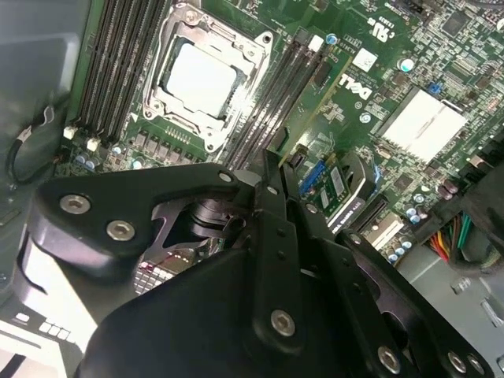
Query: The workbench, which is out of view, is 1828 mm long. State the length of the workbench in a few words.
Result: 1828 mm
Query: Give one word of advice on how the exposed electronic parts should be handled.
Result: Gently
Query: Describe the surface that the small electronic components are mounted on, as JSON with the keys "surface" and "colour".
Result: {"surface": "circuit board", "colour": "green"}
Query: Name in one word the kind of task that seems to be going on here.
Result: Assembly
Query: How wide must the gripper open to fit around the CPU socket at pixel column 201, row 78 in cm? Roughly is fine. Tell me briefly.
Result: It measures about 8 centimetres.
